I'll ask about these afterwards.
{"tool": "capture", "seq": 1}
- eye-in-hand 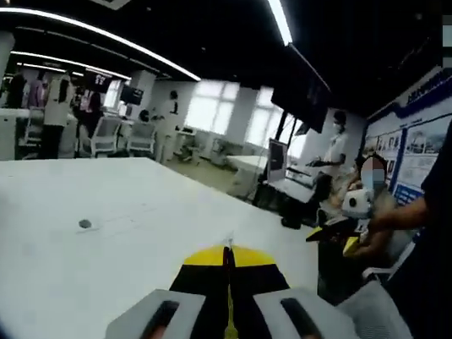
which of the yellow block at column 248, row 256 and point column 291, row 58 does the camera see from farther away point column 291, row 58
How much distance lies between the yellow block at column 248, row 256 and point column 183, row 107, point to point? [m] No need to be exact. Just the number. 6.15
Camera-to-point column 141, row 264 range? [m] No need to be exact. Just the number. 0.33
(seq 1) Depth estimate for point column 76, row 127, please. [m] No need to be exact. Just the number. 2.11
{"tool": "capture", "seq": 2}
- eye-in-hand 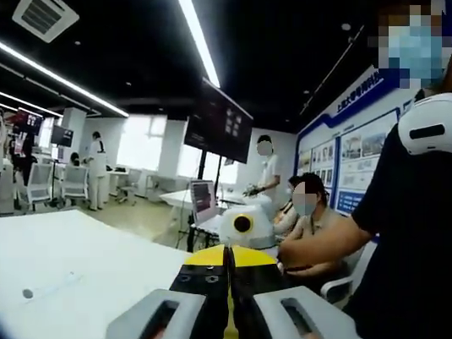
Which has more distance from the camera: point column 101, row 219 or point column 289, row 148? point column 289, row 148
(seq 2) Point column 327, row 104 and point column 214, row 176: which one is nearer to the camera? point column 327, row 104
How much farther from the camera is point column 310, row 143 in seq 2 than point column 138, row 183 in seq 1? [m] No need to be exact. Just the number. 2.71
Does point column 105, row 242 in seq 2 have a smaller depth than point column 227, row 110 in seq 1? Yep
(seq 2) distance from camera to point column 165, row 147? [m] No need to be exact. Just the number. 5.00
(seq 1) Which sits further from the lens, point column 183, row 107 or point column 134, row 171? point column 183, row 107
